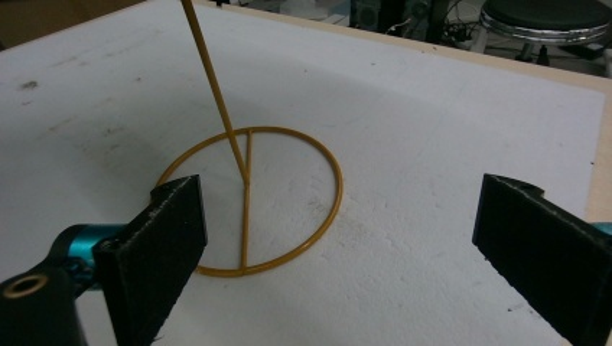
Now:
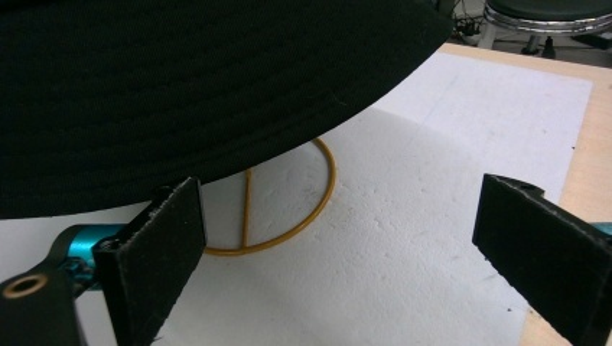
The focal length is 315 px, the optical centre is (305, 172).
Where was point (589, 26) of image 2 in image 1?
[583, 36]
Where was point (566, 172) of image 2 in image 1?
[587, 189]
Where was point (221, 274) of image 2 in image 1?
[218, 299]
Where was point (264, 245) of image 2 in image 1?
[267, 266]
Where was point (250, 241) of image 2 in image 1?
[250, 260]
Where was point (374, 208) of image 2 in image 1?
[386, 225]
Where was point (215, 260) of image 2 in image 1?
[211, 282]
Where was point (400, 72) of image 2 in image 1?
moved
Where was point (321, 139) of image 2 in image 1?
[325, 145]
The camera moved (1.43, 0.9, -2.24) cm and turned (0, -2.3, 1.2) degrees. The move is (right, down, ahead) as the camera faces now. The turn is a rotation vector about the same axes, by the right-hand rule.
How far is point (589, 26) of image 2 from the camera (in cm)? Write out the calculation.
Same point in image 1: (583, 36)
Lens distortion: small
With the camera's turn undone = (583, 36) rotated by (0, 2.3, -1.2) degrees = (603, 25)
Disparity in x = 603 − 589 = 14 px
Pixels from centre = 603 − 305 = 298 px
Depth = (focal length × move right − pixels from centre × move ahead) ÷ disparity = (315 × 1.43 − 298 × (-2.24)) ÷ 14 = (450.45 − (-667.52)) ÷ 14 = 1117.97 ÷ 14 = 79.9 cm
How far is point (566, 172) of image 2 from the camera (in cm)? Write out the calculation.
Same point in image 1: (587, 189)
Lens distortion: small
With the camera's turn undone = (587, 189) rotated by (0, 2.3, -1.2) degrees = (611, 183)
Disparity in x = 611 − 566 = 45 px
Pixels from centre = 611 − 305 = 306 px
Depth = (focal length × move right − pixels from centre × move ahead) ÷ disparity = (315 × 1.43 − 306 × (-2.24)) ÷ 45 = (450.45 − (-685.44)) ÷ 45 = 1135.89 ÷ 45 = 25.2 cm
